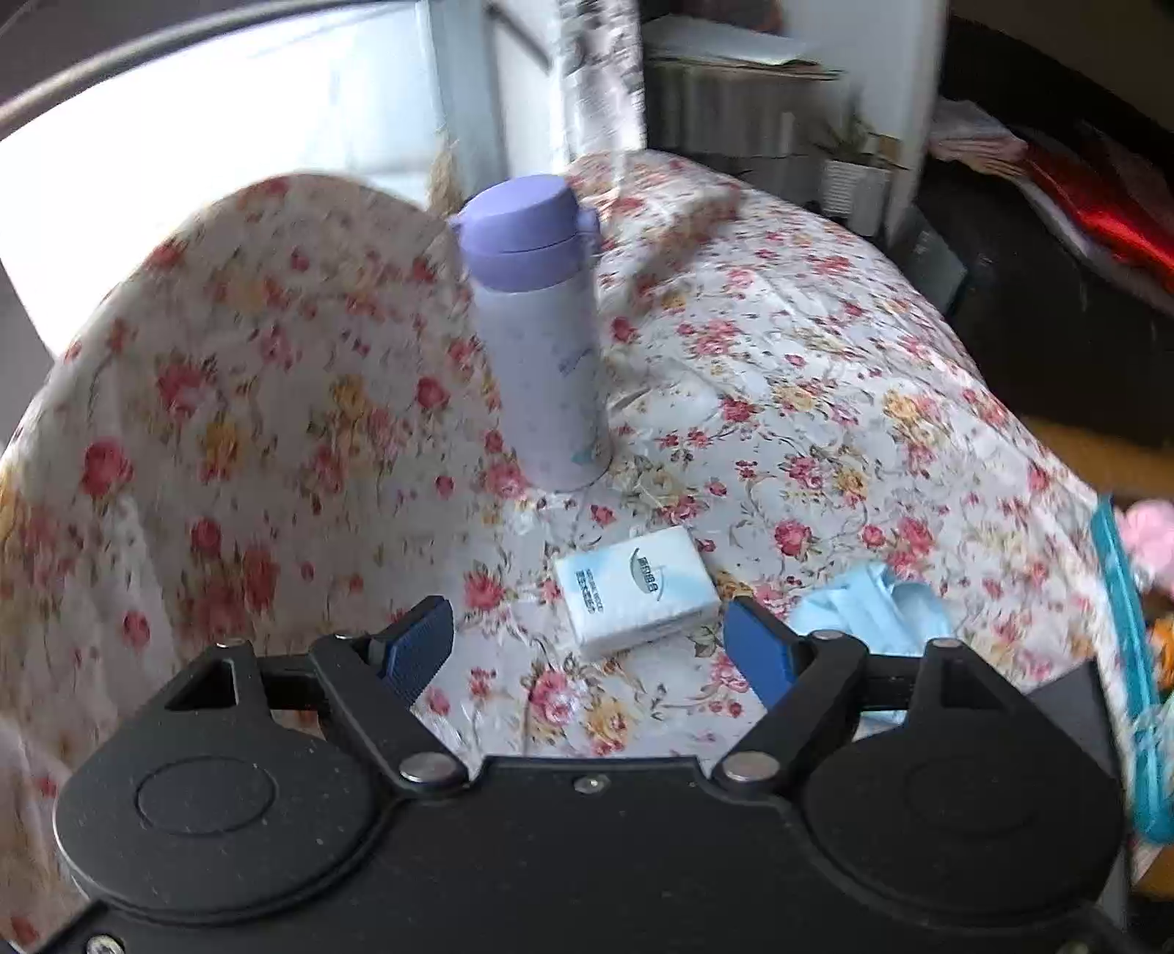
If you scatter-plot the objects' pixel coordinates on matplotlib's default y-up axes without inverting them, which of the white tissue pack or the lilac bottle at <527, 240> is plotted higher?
The white tissue pack

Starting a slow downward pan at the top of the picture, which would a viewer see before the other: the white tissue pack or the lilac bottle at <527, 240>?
The lilac bottle

